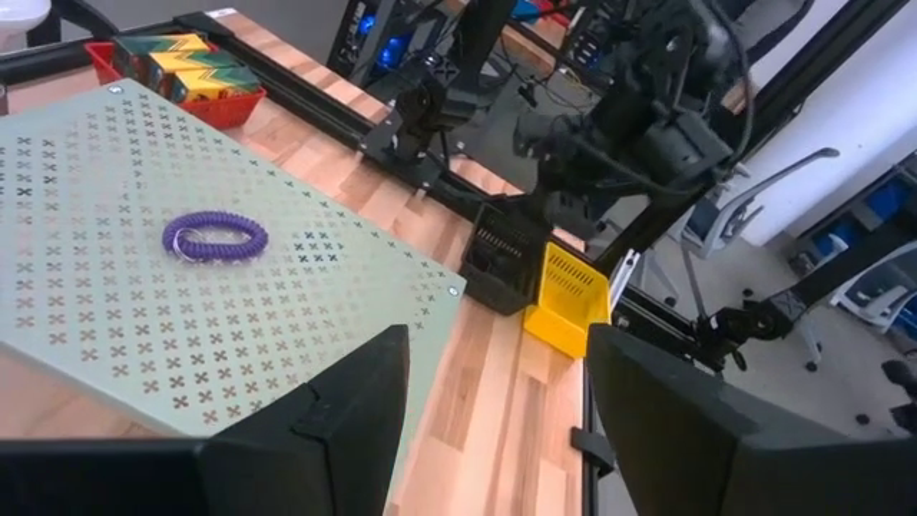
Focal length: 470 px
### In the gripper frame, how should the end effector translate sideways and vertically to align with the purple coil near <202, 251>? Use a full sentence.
The gripper should go 17.0 centimetres to the left and 3.5 centimetres down.

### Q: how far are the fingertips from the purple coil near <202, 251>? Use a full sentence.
The Euclidean distance from the gripper fingertips to the purple coil near <202, 251> is 24.3 centimetres.

